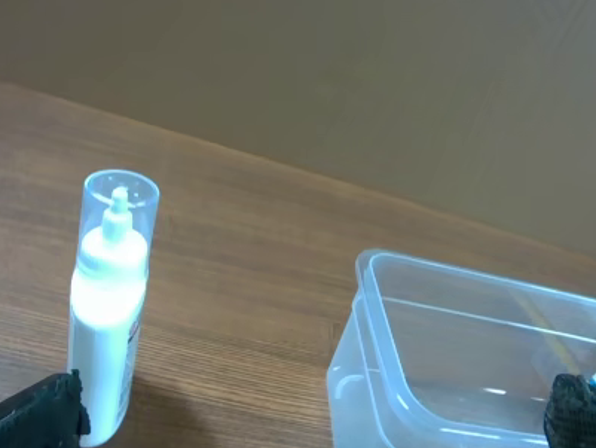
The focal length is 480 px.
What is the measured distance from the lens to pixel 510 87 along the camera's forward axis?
55.5cm

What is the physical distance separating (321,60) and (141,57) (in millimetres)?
201

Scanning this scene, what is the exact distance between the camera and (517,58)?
1.762 ft

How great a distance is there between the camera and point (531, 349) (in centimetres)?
34.8

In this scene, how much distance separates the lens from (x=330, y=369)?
1.065 ft

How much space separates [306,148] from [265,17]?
0.516 ft

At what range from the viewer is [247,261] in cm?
41.8

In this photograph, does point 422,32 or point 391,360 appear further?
point 422,32

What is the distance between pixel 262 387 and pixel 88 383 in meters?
0.122

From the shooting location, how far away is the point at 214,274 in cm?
38.9

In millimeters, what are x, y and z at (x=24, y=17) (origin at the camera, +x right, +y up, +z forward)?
(-293, 222, 528)

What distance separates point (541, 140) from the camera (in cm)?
58.8

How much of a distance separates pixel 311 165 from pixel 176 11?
232 mm

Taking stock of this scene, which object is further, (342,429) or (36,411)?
(342,429)

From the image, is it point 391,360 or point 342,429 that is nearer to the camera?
point 391,360

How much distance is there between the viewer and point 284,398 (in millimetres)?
306

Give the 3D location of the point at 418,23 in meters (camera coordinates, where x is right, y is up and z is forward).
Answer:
(0.131, 0.218, 0.520)

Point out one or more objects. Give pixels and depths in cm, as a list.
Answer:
- spray bottle (110, 323): 20.0 cm
